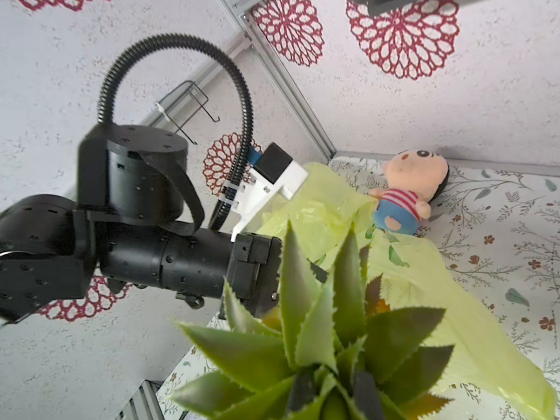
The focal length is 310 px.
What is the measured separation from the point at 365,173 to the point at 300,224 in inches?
10.49

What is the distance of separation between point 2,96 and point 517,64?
2.716 feet

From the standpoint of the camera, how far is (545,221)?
1.336 ft

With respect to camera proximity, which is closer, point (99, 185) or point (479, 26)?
point (99, 185)

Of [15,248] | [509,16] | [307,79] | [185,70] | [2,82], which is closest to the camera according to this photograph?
[15,248]

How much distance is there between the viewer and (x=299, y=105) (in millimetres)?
875

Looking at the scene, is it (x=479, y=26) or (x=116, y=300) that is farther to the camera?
(x=116, y=300)

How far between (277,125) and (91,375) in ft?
2.267

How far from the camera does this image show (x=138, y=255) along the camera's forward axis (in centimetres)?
27.2

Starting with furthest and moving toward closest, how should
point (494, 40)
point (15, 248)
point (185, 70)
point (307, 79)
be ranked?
point (307, 79), point (185, 70), point (494, 40), point (15, 248)

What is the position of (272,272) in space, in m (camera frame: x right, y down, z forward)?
(-0.004, 0.050, 0.269)

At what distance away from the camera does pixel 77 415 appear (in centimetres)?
75.6

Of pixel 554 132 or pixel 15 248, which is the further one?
pixel 554 132

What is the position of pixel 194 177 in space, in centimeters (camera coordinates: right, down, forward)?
(-19.3, -7.2, 79.3)

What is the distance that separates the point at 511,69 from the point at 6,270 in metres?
0.610

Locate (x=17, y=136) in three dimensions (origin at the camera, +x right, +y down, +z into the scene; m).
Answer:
(-0.441, -0.117, 0.630)

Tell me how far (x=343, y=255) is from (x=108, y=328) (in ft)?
2.569

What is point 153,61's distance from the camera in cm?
70.8

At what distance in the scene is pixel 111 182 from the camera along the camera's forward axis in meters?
0.258

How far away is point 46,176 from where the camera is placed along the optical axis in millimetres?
660

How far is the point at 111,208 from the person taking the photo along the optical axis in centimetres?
26.5

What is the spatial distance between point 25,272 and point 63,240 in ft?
0.097

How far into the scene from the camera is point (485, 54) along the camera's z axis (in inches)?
17.15
